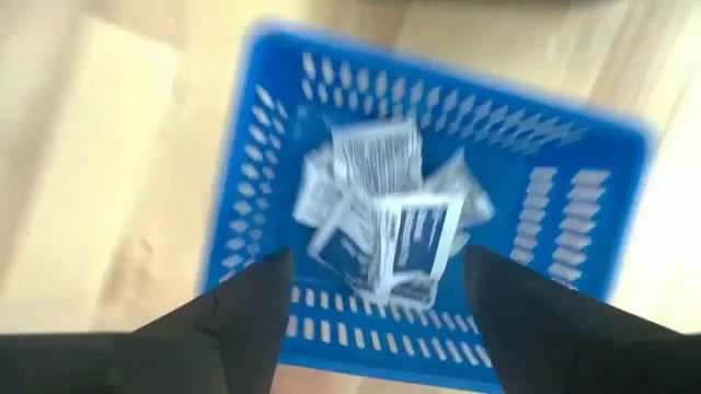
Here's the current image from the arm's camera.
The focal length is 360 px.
The spot at (452,332) sits 6.8 in from the camera.
The spot at (669,70) sits 7.7 in from the camera.
The spot at (579,299) sits 2.8 in from the camera.
The spot at (536,126) sits 5.9 in from the camera.
